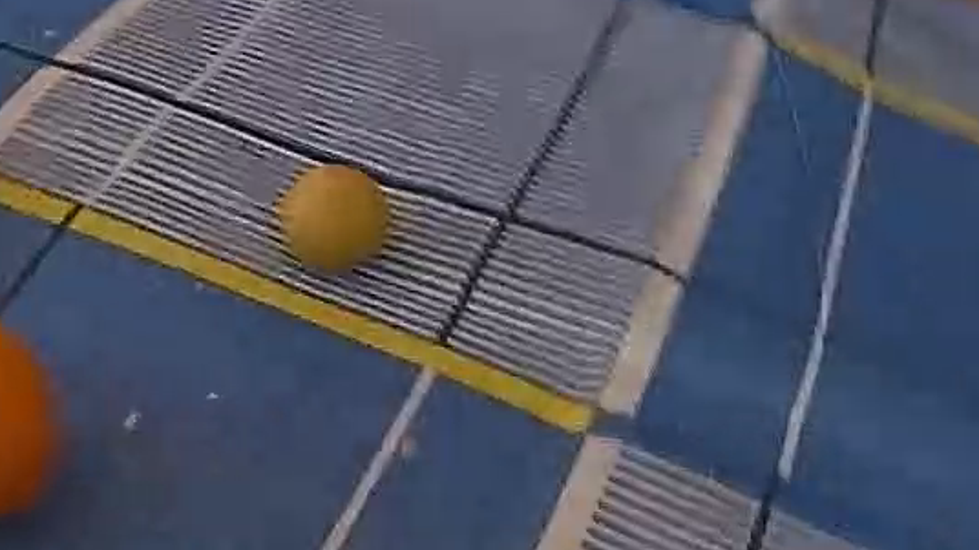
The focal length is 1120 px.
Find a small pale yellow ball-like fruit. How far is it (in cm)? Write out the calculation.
Location: (336, 220)
Edges: (278, 218), (389, 218)
Size in the image = 389 − 278 = 111 px
Real size ≈ 2.5 cm
Distance from the camera = focal length × real size / size in the image = 1120 × 2.5 / 111 = 25.2 cm
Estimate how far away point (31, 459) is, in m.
0.199
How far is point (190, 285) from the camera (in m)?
0.248
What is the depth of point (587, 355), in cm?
23.9
